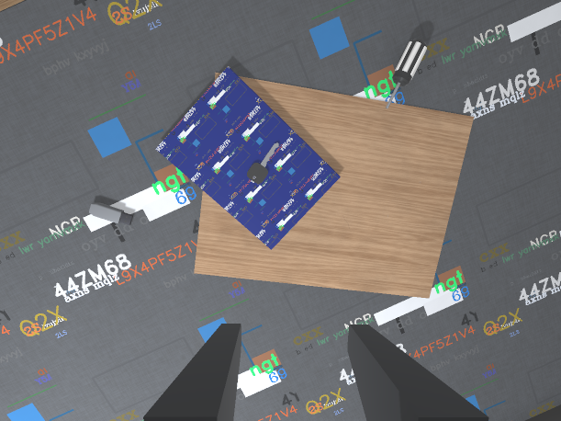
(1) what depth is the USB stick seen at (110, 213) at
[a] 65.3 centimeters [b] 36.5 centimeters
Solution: [b]
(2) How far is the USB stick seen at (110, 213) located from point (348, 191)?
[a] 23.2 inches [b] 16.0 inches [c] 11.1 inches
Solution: [c]
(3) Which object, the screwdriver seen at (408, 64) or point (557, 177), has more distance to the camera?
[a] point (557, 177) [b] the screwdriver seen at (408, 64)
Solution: [a]
